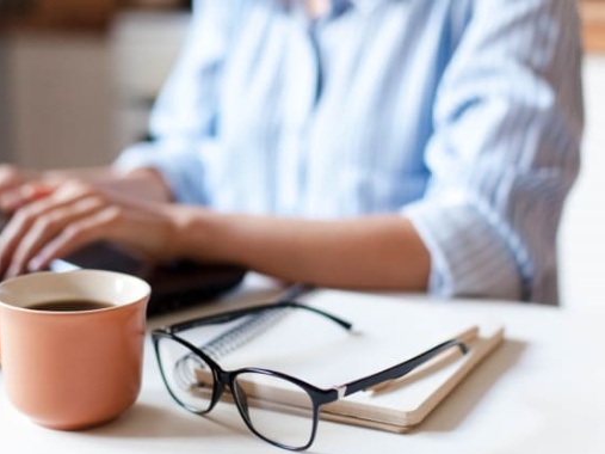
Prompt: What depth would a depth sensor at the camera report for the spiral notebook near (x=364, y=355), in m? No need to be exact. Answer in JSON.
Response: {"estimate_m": 0.98}

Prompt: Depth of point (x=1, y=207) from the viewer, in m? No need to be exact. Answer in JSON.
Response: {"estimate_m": 1.27}

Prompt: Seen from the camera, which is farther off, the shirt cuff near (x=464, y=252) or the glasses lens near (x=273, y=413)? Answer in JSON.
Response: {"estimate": "shirt cuff"}

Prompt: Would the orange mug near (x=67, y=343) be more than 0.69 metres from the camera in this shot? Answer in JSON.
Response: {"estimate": true}

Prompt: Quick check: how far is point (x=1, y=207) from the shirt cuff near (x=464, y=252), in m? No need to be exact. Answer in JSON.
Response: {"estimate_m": 0.35}

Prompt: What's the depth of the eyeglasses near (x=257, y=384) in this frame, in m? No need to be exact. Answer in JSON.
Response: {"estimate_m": 0.93}

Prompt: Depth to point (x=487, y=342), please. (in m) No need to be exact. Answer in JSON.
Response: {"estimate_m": 1.03}

